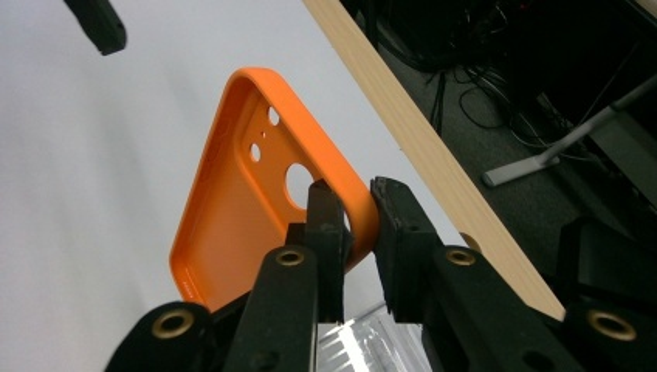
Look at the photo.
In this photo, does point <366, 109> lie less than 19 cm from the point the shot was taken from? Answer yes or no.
no

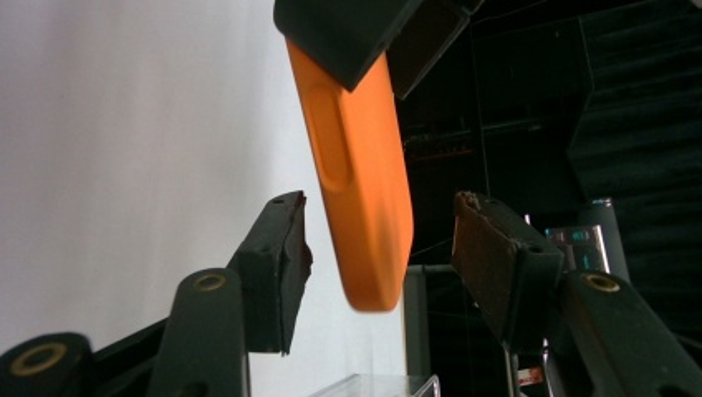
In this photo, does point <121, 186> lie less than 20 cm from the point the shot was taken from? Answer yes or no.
yes

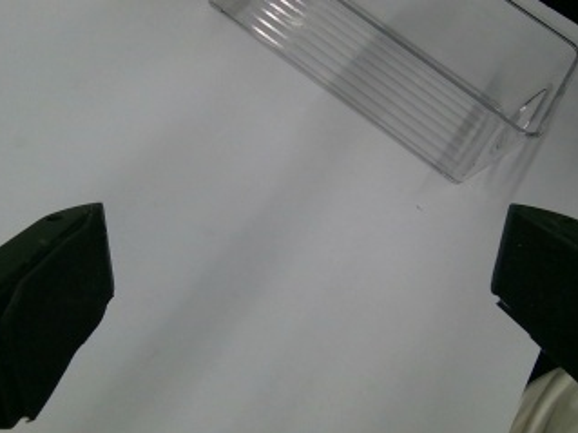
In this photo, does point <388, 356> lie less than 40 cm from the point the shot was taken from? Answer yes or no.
yes

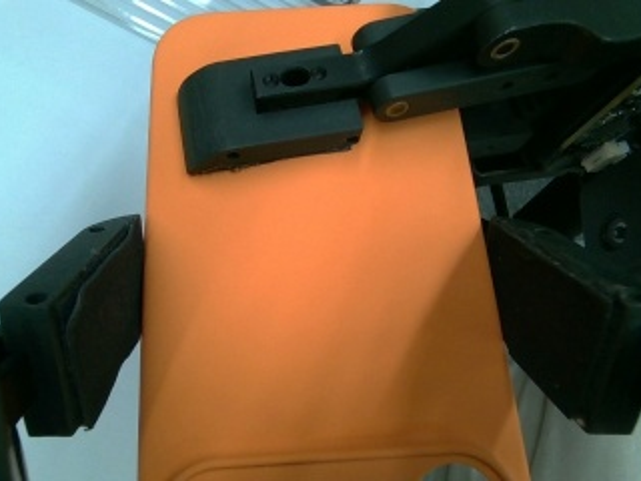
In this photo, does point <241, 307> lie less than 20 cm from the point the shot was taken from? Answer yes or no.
yes

